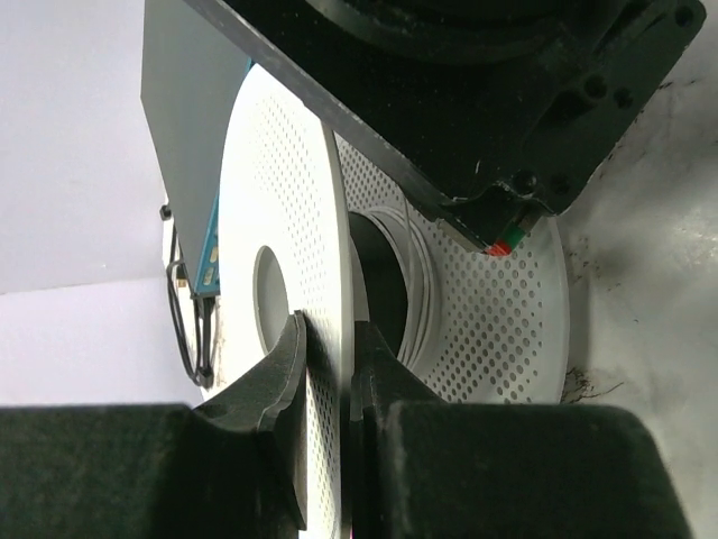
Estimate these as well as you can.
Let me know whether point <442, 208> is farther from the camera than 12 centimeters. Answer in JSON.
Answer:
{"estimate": false}
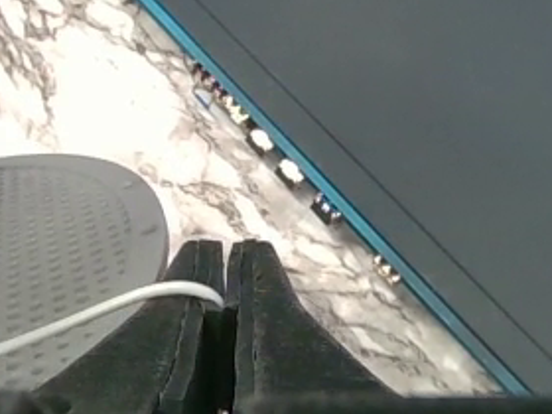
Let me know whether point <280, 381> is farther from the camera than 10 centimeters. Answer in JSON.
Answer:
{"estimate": false}
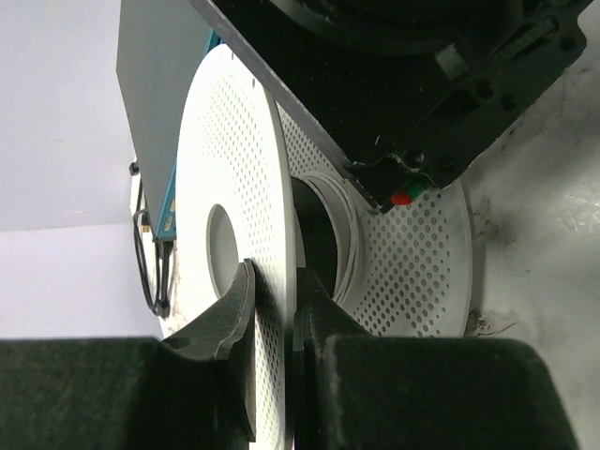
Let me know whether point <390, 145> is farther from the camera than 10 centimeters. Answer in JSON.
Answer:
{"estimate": false}
